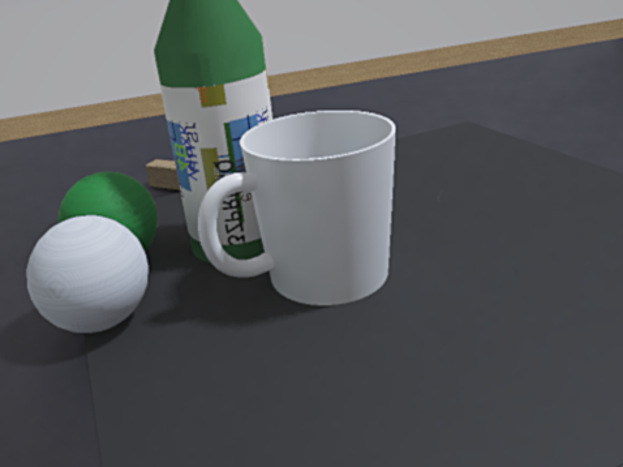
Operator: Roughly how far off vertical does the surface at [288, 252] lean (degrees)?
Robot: 5
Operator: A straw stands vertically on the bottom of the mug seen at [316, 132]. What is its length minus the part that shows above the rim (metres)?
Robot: 0.09
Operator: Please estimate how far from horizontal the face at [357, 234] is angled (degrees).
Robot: 85
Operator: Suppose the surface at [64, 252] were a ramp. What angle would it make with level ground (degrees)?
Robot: 38
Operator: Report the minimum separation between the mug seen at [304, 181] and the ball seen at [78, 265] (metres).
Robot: 0.04
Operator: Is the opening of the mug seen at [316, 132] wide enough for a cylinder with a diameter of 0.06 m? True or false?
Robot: true
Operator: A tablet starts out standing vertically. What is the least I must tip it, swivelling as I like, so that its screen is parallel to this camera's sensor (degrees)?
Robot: 27
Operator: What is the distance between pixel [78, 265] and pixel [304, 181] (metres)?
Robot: 0.13
